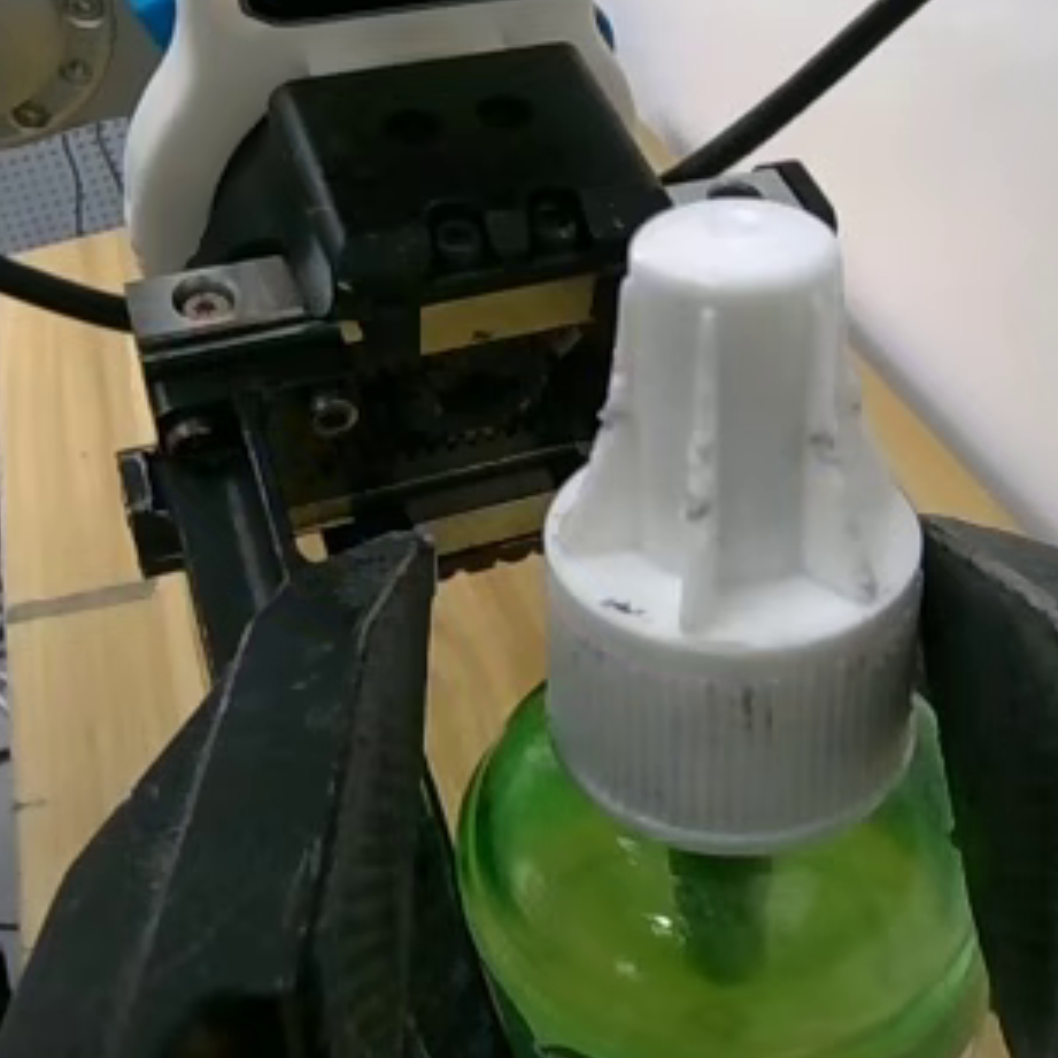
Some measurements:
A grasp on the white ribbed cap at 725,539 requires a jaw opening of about 2.6cm.
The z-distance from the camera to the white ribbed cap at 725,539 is 8.9cm.
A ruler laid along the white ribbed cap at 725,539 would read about 4.6cm.
